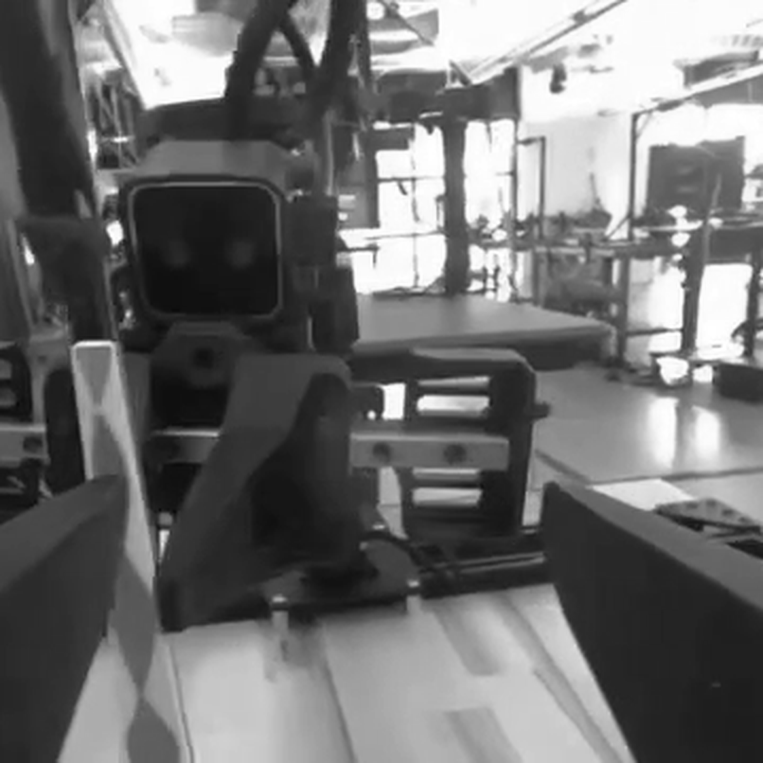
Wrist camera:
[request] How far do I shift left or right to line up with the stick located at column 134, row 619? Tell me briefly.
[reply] Just about 1.4in left.
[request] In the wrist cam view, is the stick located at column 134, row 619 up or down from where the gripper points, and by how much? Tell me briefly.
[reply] 0.9in down.
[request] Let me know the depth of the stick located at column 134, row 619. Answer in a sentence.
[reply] Its depth is about 4.7in.
